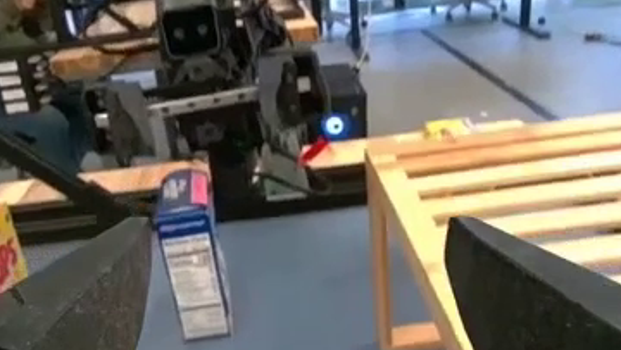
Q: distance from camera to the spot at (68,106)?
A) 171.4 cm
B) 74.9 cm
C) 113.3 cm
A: A) 171.4 cm
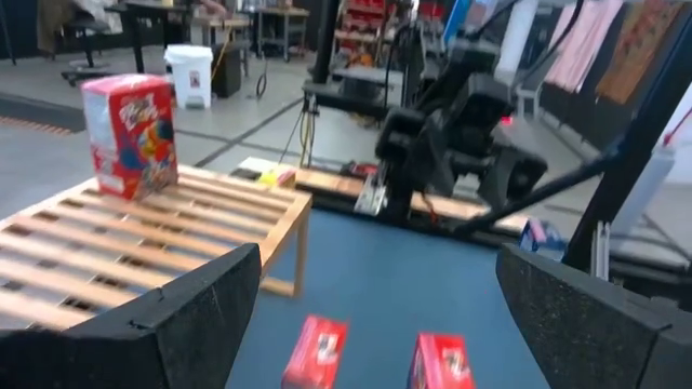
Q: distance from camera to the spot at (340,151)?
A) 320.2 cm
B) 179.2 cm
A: A) 320.2 cm
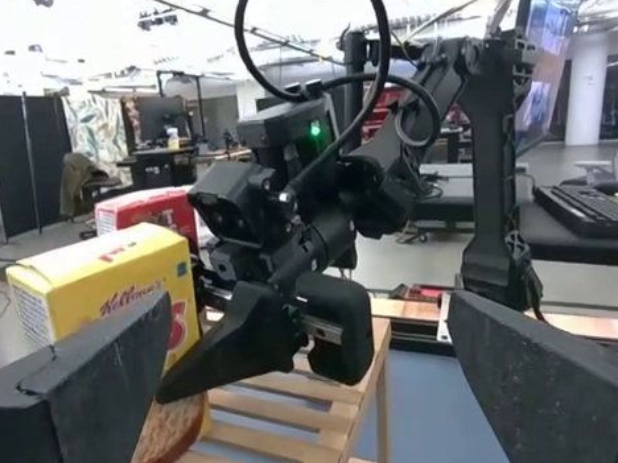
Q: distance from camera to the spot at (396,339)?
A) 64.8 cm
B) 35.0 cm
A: A) 64.8 cm
